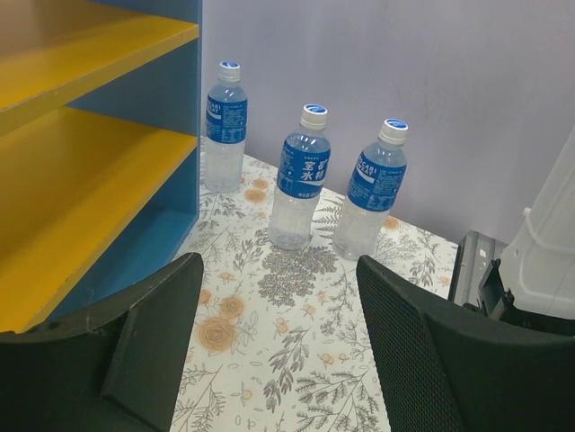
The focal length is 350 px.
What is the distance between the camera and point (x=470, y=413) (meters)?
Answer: ~0.064 m.
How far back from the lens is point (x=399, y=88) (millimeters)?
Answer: ~566 mm.
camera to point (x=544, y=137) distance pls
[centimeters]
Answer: ~51.1 cm.
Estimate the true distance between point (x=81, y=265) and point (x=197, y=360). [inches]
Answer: ~6.6 in.
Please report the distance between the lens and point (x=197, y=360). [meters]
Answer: ~0.375 m.
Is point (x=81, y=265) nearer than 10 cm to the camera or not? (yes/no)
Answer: No.
